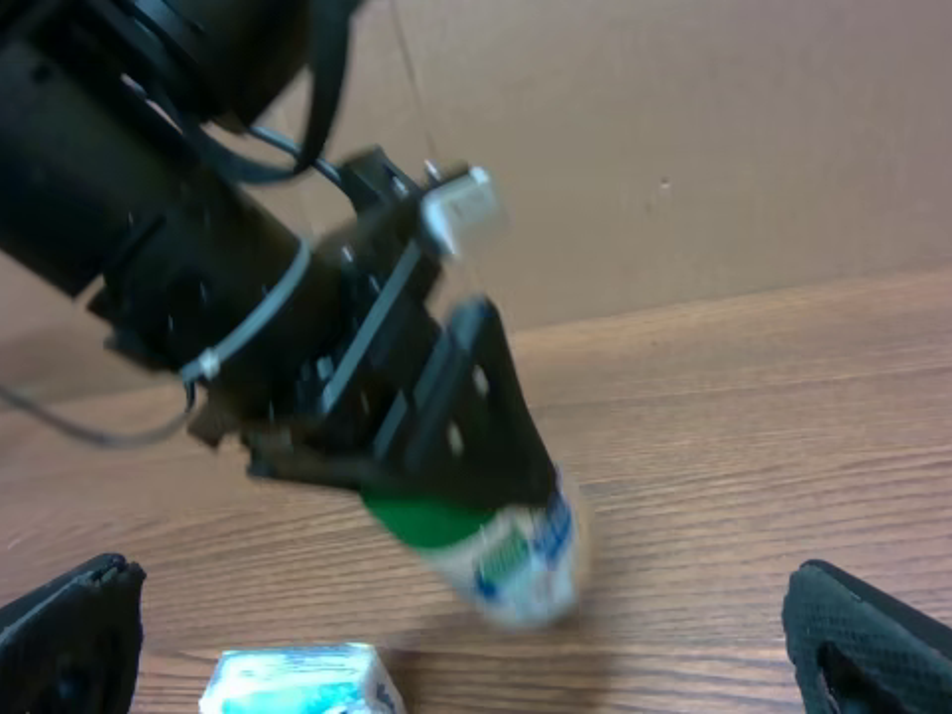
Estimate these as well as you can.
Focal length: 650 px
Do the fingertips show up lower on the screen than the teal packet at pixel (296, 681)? no
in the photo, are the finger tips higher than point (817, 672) yes
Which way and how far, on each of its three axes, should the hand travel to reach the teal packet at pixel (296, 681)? 75 mm left; 158 mm down; 109 mm forward
